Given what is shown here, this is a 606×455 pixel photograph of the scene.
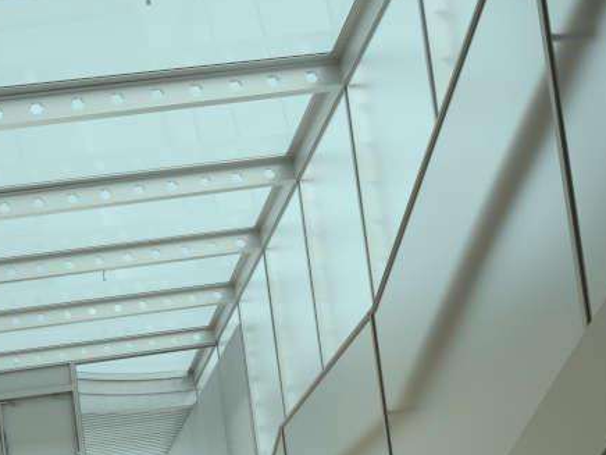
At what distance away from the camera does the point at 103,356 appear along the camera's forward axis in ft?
51.5

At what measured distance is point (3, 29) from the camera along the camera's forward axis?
8.54 m

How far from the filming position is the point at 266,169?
11.5 m

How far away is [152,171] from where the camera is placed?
11138mm

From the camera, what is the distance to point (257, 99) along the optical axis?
9.80m

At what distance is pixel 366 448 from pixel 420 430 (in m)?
0.58

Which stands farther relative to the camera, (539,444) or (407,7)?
(407,7)

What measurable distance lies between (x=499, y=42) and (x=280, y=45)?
6648mm

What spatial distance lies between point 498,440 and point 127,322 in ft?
41.2

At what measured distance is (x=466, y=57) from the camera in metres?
3.24

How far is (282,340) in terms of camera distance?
1234 cm

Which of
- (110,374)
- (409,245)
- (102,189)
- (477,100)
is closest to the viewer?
(477,100)

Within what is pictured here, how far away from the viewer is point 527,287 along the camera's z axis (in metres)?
2.86

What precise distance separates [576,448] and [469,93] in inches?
40.3

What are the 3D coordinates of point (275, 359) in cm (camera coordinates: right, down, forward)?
(-27, 133, 1269)

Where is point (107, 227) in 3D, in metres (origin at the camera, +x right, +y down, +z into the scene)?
(-1.91, 0.00, 12.16)

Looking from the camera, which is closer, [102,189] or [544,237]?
[544,237]

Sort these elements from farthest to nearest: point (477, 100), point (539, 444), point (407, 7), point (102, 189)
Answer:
point (102, 189)
point (407, 7)
point (477, 100)
point (539, 444)

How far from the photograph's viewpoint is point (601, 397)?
246 centimetres

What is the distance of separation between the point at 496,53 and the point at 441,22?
494 cm

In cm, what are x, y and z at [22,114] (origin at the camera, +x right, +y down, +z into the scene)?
(-206, -78, 931)

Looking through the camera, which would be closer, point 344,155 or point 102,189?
point 344,155

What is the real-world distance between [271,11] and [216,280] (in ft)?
18.7
